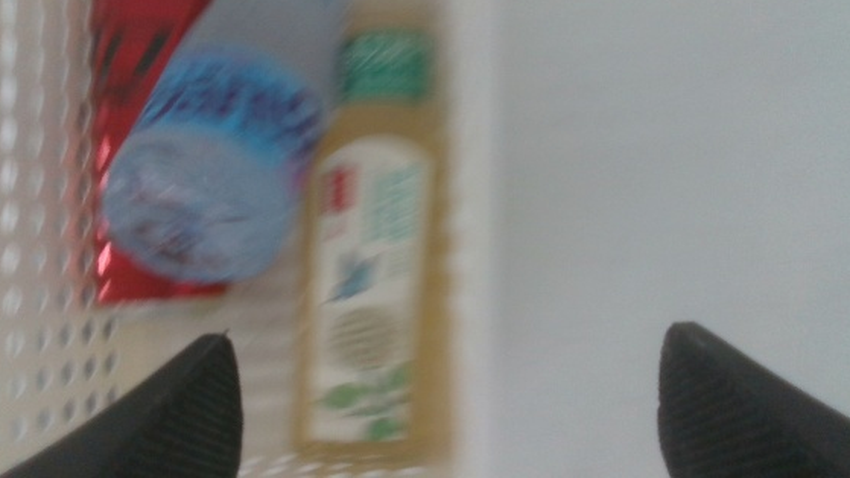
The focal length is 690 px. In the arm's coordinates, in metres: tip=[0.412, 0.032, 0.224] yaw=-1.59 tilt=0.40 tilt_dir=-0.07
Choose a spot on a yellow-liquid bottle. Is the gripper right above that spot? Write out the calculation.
Yellow-liquid bottle: at (367, 280)
Where the gripper would land: (430, 284)
Error right in the picture: about -0.027 m
Error up in the picture: about 0.007 m
Picture right, in the arm's axes = (cos(yaw), sin(yaw)) = (cos(-1.59), sin(-1.59)) = (-0.019, -1.000)
Picture up, in the arm's axes = (-sin(yaw), cos(yaw)) = (1.000, -0.019)
Move = error right * picture right + error up * picture up = -0.027 * (-0.019, -1.000) + 0.007 * (1.000, -0.019) = (0.008, 0.027) m
New position = tip + move = (0.412, 0.032) + (0.008, 0.027) = (0.420, 0.059) m
Distance to move = sqrt(0.008^2 + 0.027^2) = 0.028 m
Lined up (within 0.02 m)? 0.028 >= 0.02, so no
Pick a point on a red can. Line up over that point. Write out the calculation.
Red can: at (140, 67)
Where the gripper would land: (430, 284)
Error right in the picture: about -0.120 m
Error up in the picture: about 0.099 m
Picture right, in the arm's axes = (cos(yaw), sin(yaw)) = (cos(-1.59), sin(-1.59)) = (-0.019, -1.000)
Picture up, in the arm's axes = (-sin(yaw), cos(yaw)) = (1.000, -0.019)
Move = error right * picture right + error up * picture up = -0.120 * (-0.019, -1.000) + 0.099 * (1.000, -0.019) = (0.101, 0.118) m
New position = tip + move = (0.412, 0.032) + (0.101, 0.118) = (0.513, 0.150) m
Distance to move = sqrt(0.101^2 + 0.118^2) = 0.155 m
Lined up before the move (within 0.02 m)? 0.155 >= 0.02, so no
